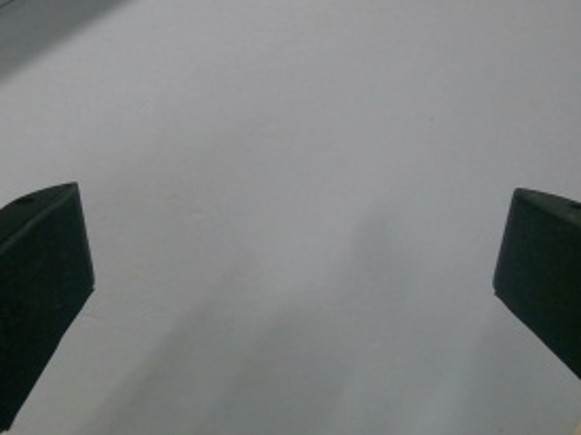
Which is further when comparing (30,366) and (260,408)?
(260,408)

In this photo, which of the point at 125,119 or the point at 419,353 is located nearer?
the point at 419,353

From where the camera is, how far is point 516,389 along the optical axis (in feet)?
0.42

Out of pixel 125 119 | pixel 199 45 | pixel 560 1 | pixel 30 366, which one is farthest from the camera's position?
pixel 560 1

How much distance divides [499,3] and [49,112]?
20.1 centimetres

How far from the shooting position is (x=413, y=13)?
208 millimetres

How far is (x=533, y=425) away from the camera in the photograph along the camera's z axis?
0.12 meters

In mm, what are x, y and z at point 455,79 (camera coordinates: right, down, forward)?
(66, -56, 188)

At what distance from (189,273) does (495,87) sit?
140mm

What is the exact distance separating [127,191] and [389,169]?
92 millimetres

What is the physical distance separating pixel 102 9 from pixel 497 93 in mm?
174

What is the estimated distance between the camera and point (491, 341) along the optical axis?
0.14 metres

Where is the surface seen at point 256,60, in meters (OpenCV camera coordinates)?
(-0.014, -0.065, 0.190)

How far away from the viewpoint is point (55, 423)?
118 mm

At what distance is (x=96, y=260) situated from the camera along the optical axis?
0.14 metres

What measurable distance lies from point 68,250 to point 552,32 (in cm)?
21.4

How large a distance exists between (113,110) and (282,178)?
7.2cm

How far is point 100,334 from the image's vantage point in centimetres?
13.0

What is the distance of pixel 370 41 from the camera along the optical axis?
0.20 meters

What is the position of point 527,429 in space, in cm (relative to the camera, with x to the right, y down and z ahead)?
(6.2, 5.6, 12.4)

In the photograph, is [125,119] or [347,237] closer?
[347,237]

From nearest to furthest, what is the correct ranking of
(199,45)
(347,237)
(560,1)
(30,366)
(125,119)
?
1. (30,366)
2. (347,237)
3. (125,119)
4. (199,45)
5. (560,1)

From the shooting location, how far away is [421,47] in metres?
0.20
